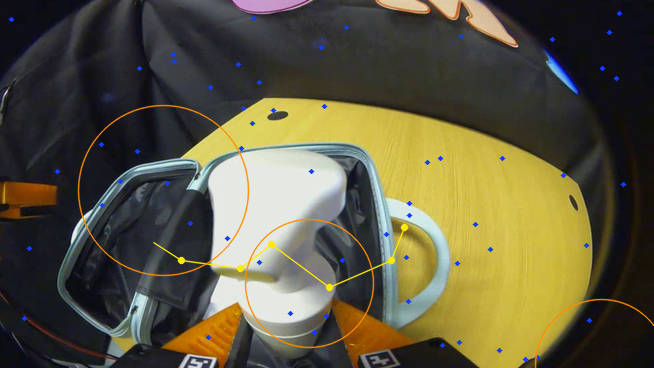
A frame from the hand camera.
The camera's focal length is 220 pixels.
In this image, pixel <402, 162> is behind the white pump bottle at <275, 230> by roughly thirty-four centimetres.
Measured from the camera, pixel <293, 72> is fifty-seven centimetres away.
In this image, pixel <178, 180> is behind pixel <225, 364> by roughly twenty-five centimetres.
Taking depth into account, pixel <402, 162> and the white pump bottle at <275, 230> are thirty-nine centimetres apart.
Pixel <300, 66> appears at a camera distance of fifty-four centimetres.
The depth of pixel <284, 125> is fifty-five centimetres.
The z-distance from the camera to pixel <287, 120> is fifty-seven centimetres.
